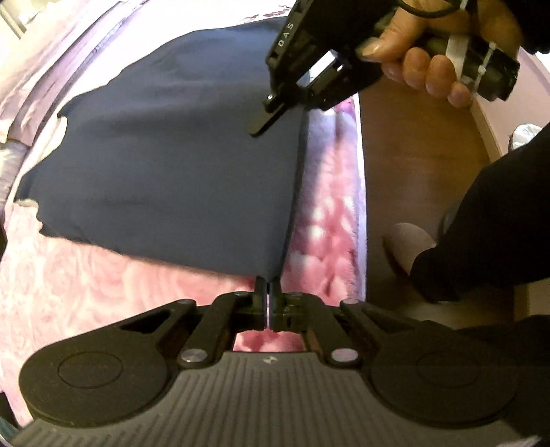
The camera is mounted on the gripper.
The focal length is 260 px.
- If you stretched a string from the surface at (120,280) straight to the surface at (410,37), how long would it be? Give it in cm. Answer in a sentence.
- Going straight from the surface at (120,280) to the surface at (410,37) covers 34 cm.
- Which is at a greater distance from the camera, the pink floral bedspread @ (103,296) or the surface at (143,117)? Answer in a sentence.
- In terms of distance to the camera, between the pink floral bedspread @ (103,296) and the surface at (143,117) the larger belongs to the surface at (143,117).
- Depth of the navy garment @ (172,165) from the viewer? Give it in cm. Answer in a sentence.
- The estimated depth of the navy garment @ (172,165) from the camera is 26 cm.
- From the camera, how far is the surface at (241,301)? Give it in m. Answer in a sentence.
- The depth of the surface at (241,301) is 0.11 m.
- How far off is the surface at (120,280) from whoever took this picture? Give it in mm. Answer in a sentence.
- The distance between the lens and the surface at (120,280) is 238 mm.
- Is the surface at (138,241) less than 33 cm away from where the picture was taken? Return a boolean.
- true
